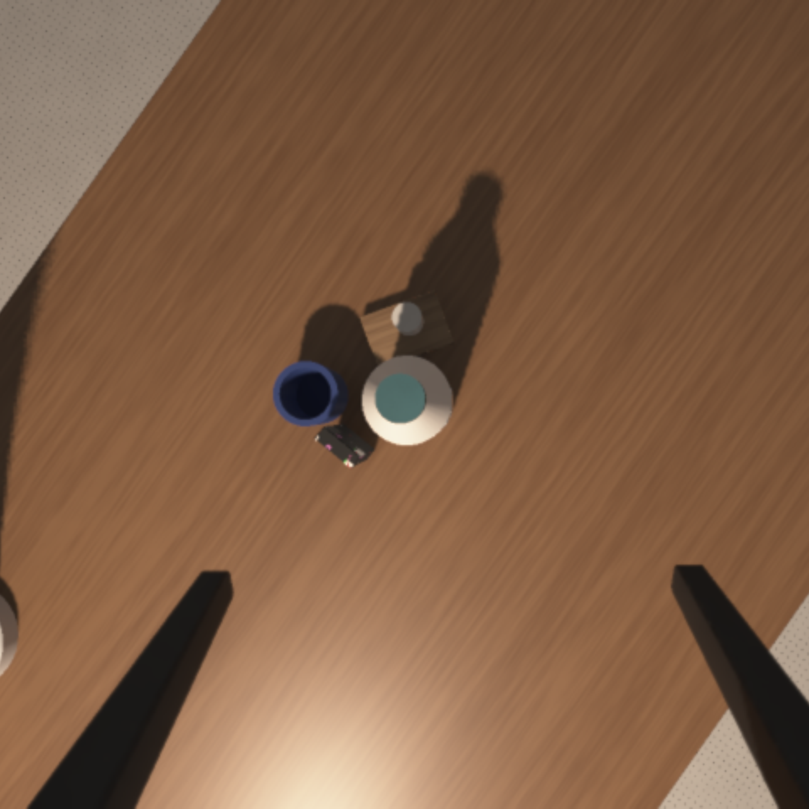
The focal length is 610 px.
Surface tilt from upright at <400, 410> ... 90°
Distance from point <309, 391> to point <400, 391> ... 7 inches
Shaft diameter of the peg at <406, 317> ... 1 inch
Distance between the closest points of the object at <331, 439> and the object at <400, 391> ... 1 inch
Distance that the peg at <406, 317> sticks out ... 1 inch
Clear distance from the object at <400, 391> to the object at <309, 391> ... 1 inch
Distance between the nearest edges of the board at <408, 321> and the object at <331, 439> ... 2 inches
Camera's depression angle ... 85°
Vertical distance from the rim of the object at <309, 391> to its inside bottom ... 2 inches
